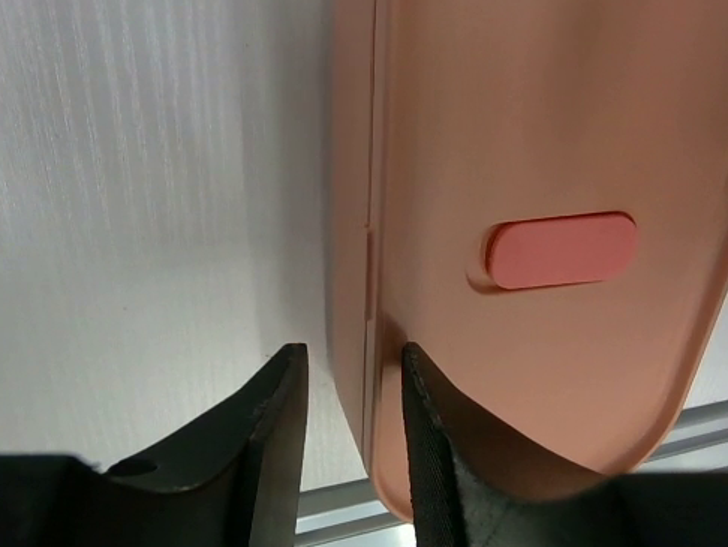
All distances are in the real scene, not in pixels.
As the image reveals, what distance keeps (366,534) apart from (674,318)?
0.512 ft

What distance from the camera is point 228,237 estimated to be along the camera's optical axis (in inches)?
6.65

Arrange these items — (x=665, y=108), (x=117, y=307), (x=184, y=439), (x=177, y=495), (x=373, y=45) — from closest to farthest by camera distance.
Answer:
(x=177, y=495), (x=184, y=439), (x=373, y=45), (x=665, y=108), (x=117, y=307)

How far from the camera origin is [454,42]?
115 millimetres

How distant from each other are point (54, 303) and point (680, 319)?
0.585ft

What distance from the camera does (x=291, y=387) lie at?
0.113 meters

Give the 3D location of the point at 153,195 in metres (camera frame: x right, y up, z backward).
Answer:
(-0.057, 0.021, -0.157)

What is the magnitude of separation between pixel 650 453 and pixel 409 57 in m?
0.152

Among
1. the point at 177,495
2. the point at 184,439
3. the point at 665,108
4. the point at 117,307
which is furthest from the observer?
the point at 117,307

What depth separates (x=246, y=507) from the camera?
68 millimetres

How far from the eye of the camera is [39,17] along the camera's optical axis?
0.130 metres

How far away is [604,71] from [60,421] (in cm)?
18.1

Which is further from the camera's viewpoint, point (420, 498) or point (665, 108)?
point (665, 108)

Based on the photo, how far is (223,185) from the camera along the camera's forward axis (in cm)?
16.1

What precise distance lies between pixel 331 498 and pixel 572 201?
0.512 feet

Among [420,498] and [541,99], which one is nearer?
[420,498]

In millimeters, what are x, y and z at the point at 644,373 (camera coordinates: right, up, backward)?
(84, -30, -176)

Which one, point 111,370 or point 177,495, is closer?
point 177,495

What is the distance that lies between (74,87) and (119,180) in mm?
25

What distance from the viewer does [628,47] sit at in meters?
0.126

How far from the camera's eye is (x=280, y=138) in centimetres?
16.0

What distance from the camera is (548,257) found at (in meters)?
0.144

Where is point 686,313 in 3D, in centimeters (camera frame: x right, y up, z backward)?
(9.2, -1.2, -16.8)
